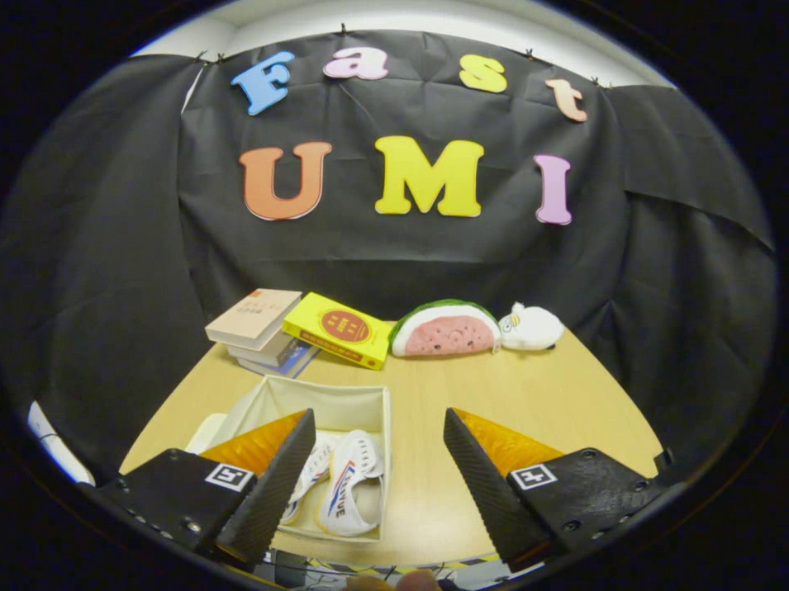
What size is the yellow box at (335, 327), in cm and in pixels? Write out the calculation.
Real size ≈ 26.0 cm
Endpoints: (292, 309), (387, 349)
Size in the image = √((387 − 292)² + (349 − 309)²) = 103 px
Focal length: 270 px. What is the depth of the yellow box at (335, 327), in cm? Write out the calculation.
Distance = focal length × real size ÷ size in the image = 270 × 26.0 ÷ 103 = 68.2 cm
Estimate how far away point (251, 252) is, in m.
0.848
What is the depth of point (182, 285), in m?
0.805
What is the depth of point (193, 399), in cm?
46.0
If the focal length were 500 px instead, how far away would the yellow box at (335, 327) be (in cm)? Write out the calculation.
Distance = focal length × real size ÷ size in the image = 500 × 26.0 ÷ 103 = 126.2 cm
